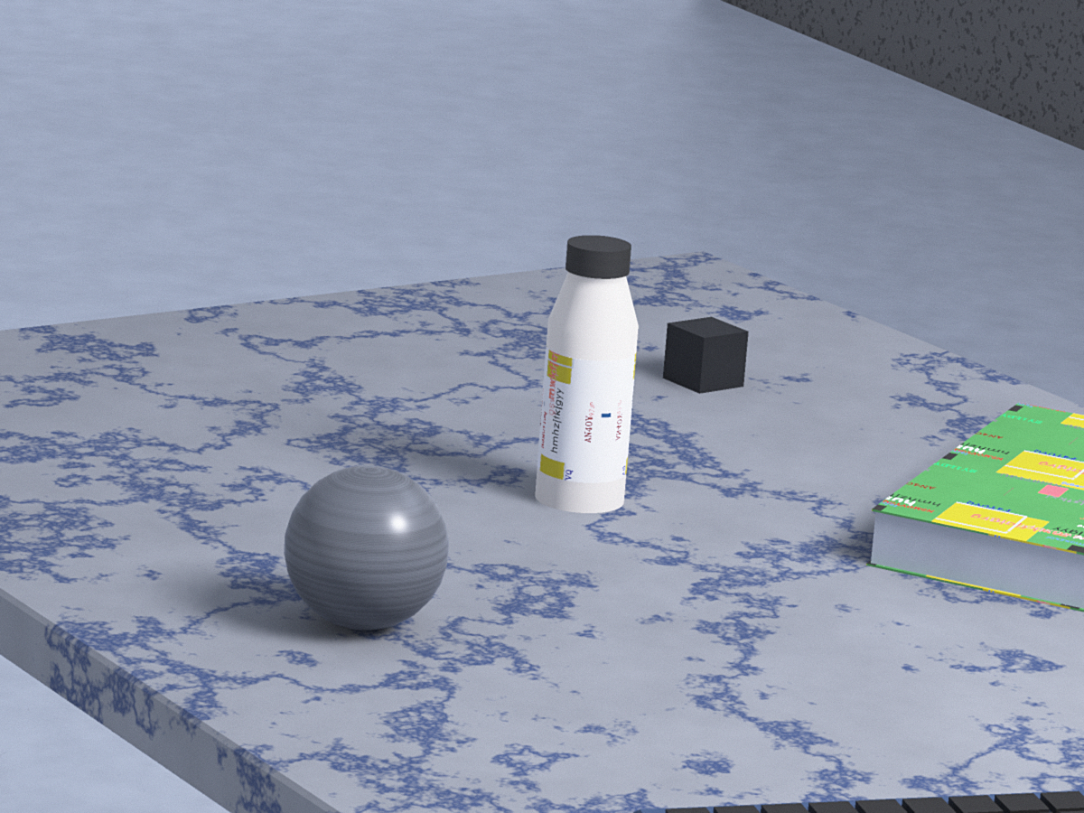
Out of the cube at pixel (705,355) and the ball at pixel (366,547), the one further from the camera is the cube.
